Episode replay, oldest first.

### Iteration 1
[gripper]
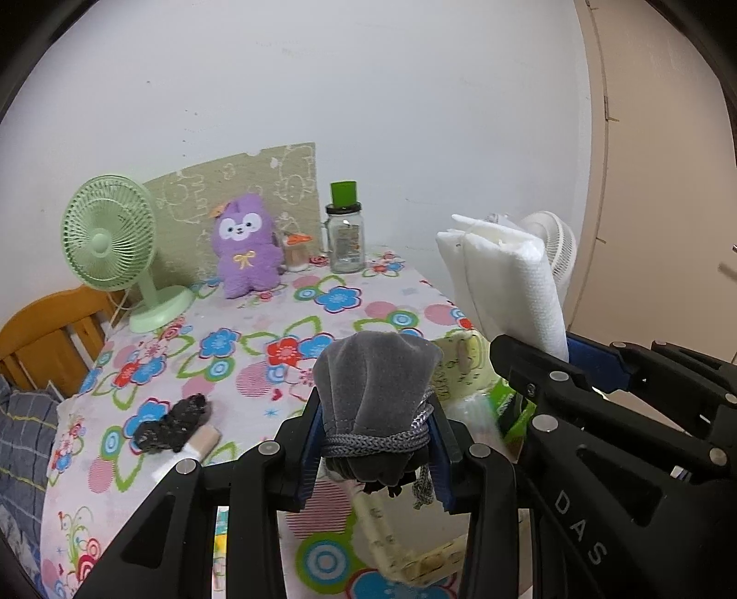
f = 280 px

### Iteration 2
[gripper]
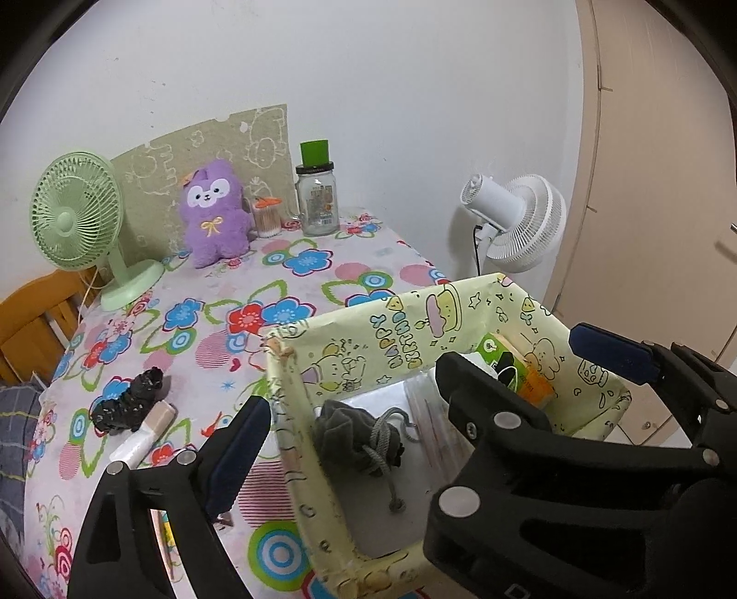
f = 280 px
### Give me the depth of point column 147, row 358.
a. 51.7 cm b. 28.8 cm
b.

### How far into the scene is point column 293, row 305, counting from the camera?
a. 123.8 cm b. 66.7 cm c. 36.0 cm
c.

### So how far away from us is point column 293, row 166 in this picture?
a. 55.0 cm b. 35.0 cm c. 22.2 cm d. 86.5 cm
a.

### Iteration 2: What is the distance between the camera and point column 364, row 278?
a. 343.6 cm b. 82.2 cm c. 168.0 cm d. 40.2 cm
d.

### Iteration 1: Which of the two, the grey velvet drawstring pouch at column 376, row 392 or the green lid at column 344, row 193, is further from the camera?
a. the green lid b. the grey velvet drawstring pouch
a.

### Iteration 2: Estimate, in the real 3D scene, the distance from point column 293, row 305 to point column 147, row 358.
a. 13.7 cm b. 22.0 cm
b.

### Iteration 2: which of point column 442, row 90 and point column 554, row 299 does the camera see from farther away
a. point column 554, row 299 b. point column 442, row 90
a.

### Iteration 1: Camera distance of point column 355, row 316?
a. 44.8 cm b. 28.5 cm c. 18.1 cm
a.

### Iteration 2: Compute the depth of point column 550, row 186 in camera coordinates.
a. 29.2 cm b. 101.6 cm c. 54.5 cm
c.

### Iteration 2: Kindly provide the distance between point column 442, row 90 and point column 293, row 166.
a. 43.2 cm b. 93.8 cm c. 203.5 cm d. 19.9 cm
a.

